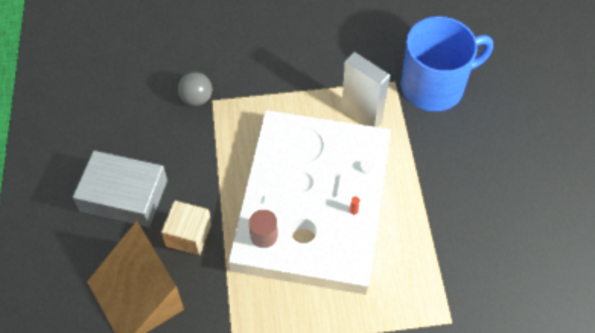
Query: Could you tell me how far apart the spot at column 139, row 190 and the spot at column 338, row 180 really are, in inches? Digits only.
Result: 8.5
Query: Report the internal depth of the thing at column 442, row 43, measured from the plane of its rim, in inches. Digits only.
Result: 3.1
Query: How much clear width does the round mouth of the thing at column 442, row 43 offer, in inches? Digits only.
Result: 3.0
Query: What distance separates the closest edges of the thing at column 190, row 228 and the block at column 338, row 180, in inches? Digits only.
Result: 1.3
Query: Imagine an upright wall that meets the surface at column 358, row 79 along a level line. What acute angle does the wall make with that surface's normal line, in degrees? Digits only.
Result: 89
